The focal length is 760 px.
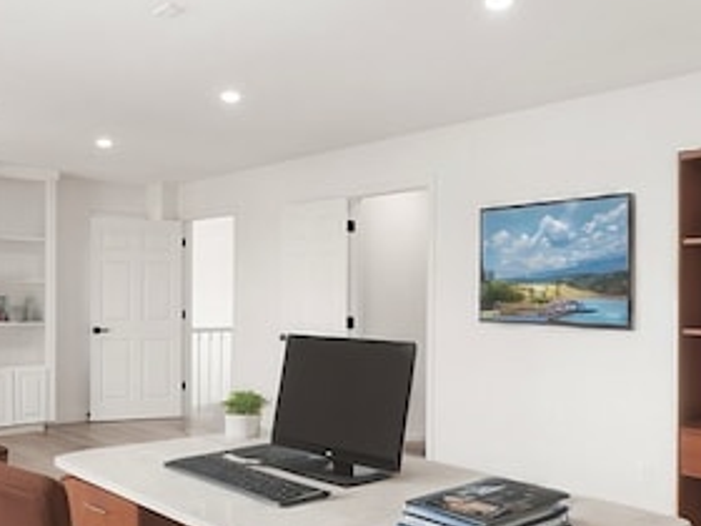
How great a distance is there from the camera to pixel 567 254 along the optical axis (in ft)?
15.5

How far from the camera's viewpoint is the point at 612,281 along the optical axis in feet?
14.7

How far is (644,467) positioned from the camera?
4.31 m

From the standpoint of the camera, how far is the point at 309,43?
3.70 m

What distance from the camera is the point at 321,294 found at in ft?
21.2

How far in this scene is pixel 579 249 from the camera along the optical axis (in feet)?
15.3

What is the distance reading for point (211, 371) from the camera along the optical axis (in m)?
8.71

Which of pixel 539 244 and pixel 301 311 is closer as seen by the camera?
pixel 539 244

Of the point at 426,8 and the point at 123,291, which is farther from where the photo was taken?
the point at 123,291

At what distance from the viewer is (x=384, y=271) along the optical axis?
6.87 metres

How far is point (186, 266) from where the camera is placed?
27.1 feet

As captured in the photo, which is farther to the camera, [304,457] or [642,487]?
[642,487]

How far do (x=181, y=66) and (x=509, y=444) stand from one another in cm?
310

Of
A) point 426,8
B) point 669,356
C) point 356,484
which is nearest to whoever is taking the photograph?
point 356,484

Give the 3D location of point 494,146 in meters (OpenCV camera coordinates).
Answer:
(0.95, -0.77, 5.19)

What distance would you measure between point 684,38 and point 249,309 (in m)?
4.63

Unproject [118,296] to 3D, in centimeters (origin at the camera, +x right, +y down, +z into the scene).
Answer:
(-243, 36, 784)

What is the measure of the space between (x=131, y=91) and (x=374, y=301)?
306cm

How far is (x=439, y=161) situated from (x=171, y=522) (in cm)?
378

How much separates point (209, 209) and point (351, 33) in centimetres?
458

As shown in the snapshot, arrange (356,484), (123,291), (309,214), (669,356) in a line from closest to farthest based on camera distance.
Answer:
(356,484)
(669,356)
(309,214)
(123,291)

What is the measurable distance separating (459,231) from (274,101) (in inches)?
62.2

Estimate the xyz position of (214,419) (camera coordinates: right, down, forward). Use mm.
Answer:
(-1487, 1698, 8110)
